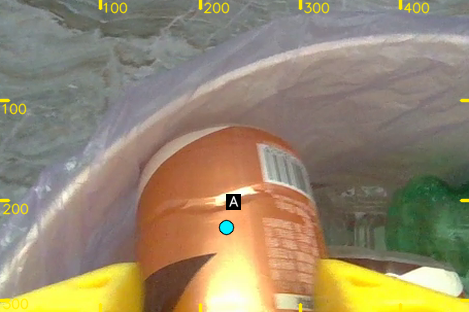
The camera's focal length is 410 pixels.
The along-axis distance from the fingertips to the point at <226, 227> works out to 23 millimeters.
